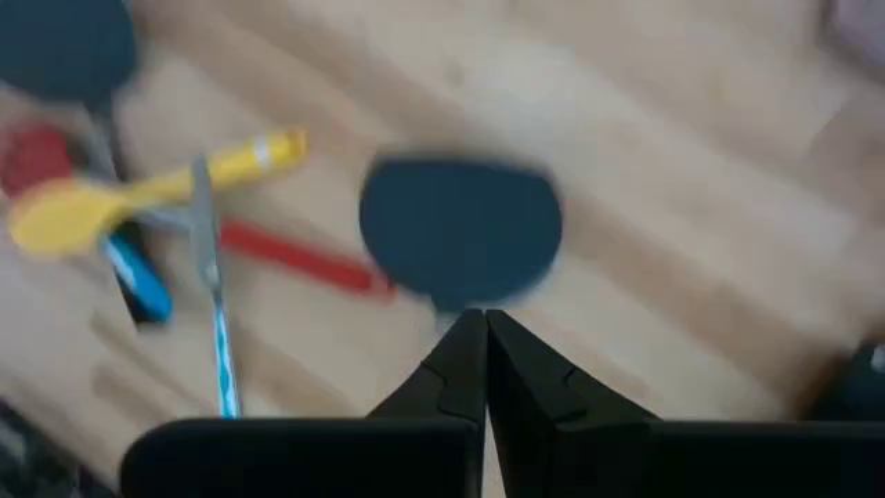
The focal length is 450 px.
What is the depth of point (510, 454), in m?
0.081
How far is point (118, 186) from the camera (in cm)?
35.3
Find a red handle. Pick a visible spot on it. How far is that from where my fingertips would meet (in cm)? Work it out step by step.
Where the fingertips would meet: pixel (486, 327), depth ≈ 10.9 cm
Red handle: pixel (333, 269), depth ≈ 32.4 cm
Forward = object depth − fingertip depth = 32.4 − 10.9 = 21.5 cm
Right of the fingertips ≈ -8.9 cm
Down from the fingertips ≈ -0.5 cm
Straight-line distance = √(forward² + right² + down²) = √(21.5² + (-8.9)² + (-0.5)²) = 23.3 cm
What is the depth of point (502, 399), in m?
0.084
